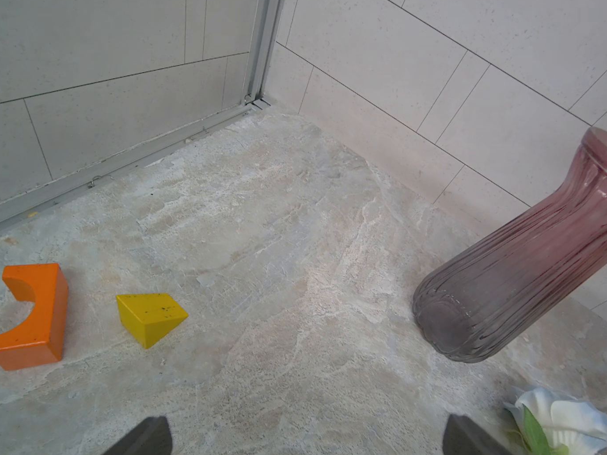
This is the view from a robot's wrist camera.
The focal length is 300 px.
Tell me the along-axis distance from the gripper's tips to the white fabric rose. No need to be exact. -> 0.12 metres.
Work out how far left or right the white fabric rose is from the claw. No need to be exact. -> 0.25 metres right.
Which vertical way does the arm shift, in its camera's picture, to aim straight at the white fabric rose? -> Down.
